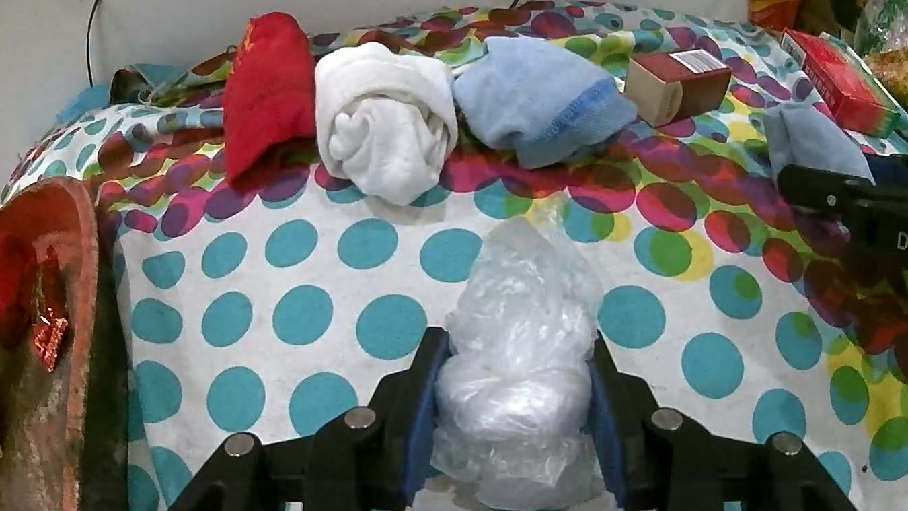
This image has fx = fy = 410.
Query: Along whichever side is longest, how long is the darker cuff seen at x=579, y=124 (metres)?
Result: 0.050 m
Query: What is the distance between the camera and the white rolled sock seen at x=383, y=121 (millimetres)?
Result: 140 mm
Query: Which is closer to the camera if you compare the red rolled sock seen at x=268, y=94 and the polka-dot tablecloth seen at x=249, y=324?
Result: The polka-dot tablecloth
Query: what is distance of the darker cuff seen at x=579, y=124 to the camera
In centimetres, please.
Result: 14.9 cm
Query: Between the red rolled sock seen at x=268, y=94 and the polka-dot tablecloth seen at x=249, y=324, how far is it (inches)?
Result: 4.1 in
